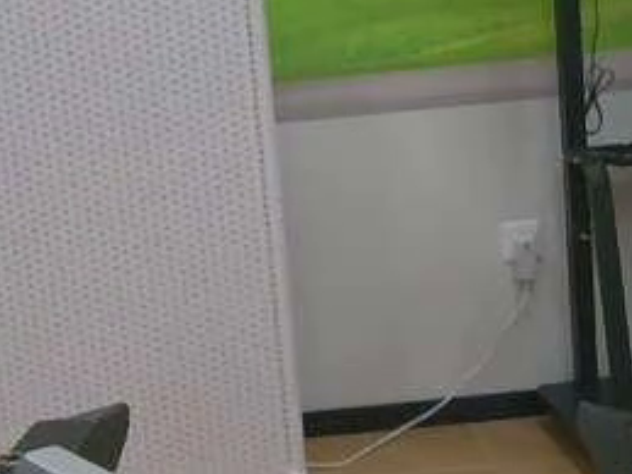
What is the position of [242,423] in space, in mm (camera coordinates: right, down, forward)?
(-119, 302, 1566)

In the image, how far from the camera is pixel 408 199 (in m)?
2.061

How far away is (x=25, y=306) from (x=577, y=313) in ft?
3.608

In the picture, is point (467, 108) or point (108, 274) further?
point (467, 108)

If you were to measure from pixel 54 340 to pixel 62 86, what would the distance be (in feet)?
1.310

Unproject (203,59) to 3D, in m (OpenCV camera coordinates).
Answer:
(-0.173, -0.271, 1.464)

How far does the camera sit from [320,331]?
6.904ft

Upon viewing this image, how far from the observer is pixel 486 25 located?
2004 millimetres

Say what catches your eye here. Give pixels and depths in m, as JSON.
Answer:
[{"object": "appliance", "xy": [98, 191], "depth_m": 1.487}]

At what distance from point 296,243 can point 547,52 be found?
66.6 cm

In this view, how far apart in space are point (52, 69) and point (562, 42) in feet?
3.268

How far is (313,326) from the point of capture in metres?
2.100

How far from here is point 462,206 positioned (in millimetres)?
2068

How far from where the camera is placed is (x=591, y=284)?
6.443ft

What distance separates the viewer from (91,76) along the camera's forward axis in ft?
4.781

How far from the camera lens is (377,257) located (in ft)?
6.826

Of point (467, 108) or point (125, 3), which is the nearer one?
point (125, 3)

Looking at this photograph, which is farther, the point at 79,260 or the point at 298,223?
the point at 298,223
